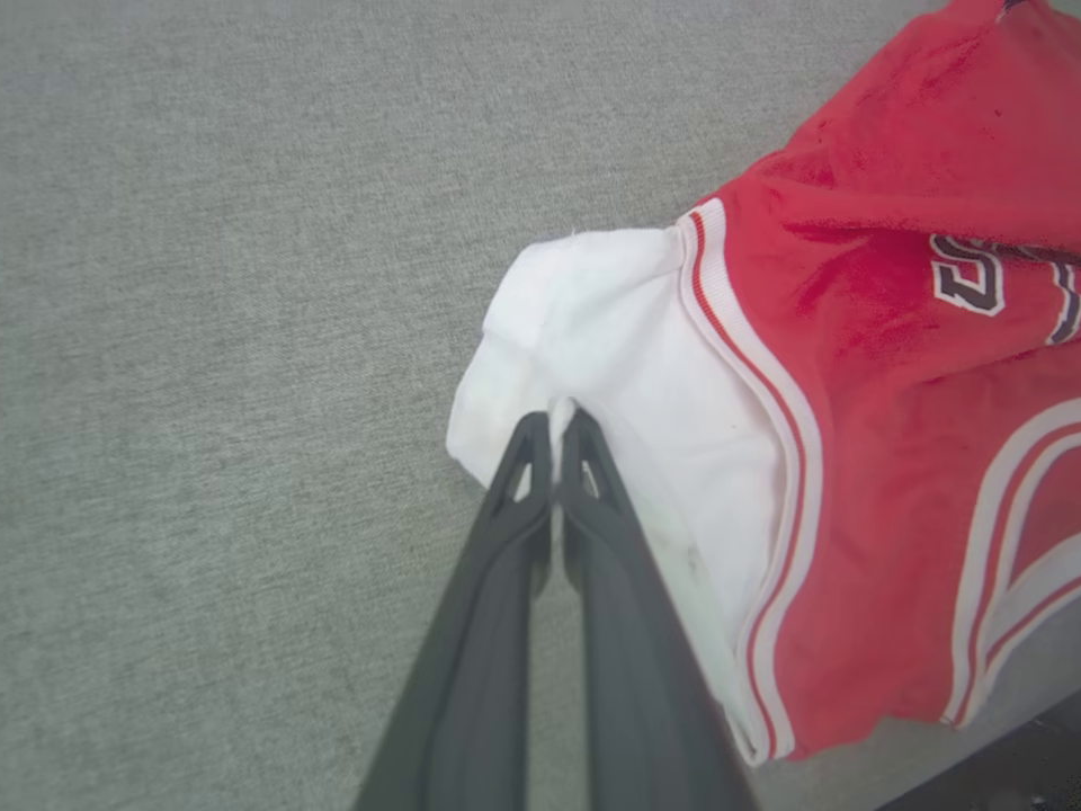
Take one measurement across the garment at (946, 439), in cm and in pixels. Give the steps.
Real span ≈ 18.6 cm
Edge pixels: (760, 159), (1059, 609)
Apparent span = √((1059 − 760)² + (609 − 159)²) = 540 px
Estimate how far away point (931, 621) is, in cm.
16.1
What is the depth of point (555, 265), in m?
0.169
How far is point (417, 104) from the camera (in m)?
0.189
